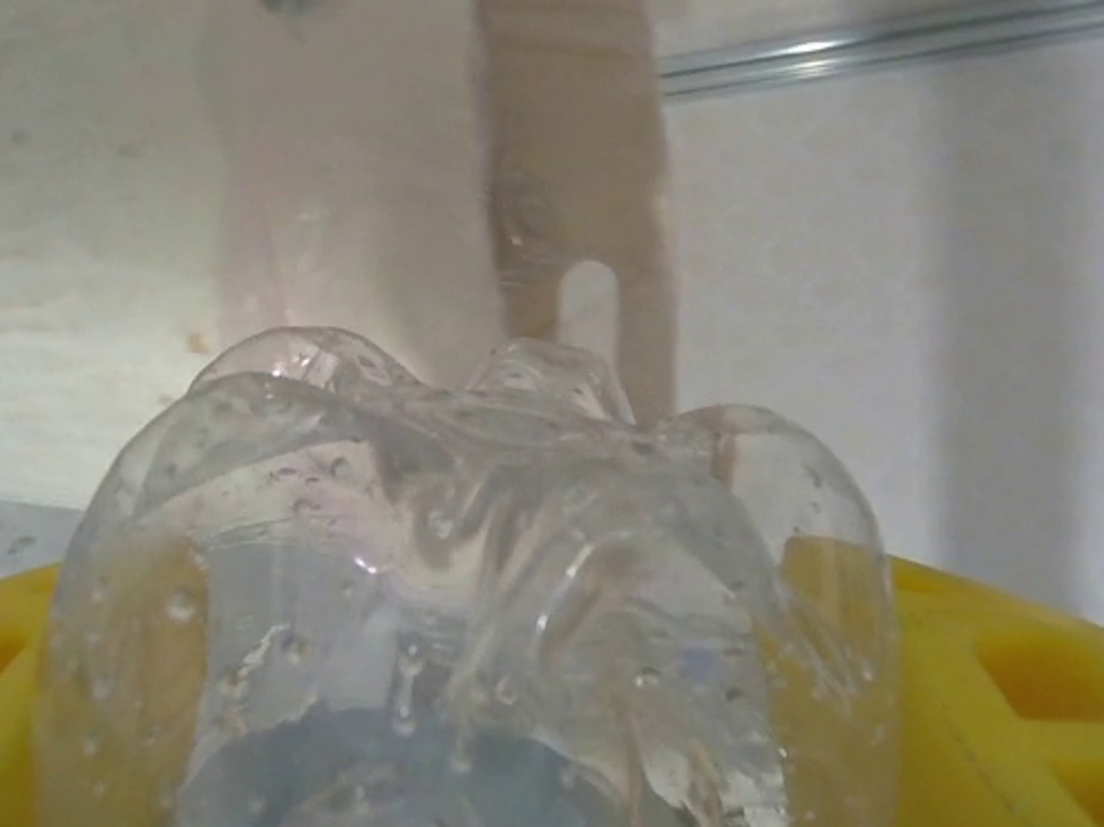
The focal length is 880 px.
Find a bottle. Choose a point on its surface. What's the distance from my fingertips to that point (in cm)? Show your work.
Where the fingertips would meet: at (481, 586), depth ~ 9.5 cm
Bottle: at (374, 609), depth ~ 6.5 cm
Ahead = object depth - fingertip depth = 6.5 - 9.5 = -3.0 cm
Right of the fingertips ~ -0.8 cm
Down from the fingertips ~ -0.8 cm
Total distance = sqrt(ahead**2 + right**2 + down**2) = sqrt((-3.0)**2 + (-0.8)**2 + (-0.8)**2) = 3.2 cm
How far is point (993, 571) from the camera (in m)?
0.666
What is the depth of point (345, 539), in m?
0.067
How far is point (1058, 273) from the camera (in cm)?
69.1
